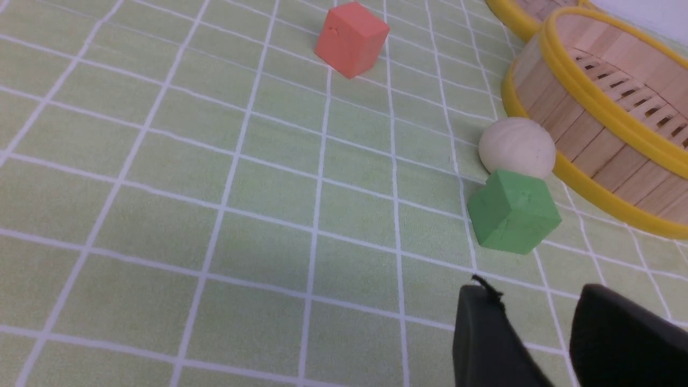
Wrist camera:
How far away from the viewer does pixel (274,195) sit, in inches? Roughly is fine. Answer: 10 inches
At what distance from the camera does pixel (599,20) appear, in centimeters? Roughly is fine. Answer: 47 centimeters
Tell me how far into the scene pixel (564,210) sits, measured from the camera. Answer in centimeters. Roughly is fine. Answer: 34 centimeters
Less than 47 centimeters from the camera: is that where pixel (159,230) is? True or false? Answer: true
